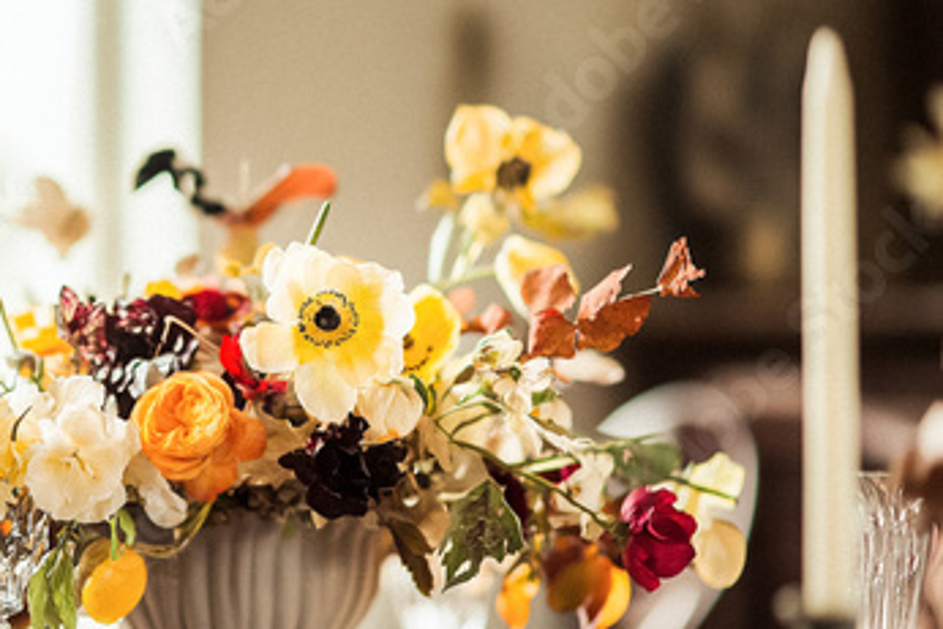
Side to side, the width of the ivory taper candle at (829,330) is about 2.5 cm.
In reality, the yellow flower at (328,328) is 7.6 cm wide.
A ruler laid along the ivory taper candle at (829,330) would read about 26.5 cm.
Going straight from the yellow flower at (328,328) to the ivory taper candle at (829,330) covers 23.4 cm.
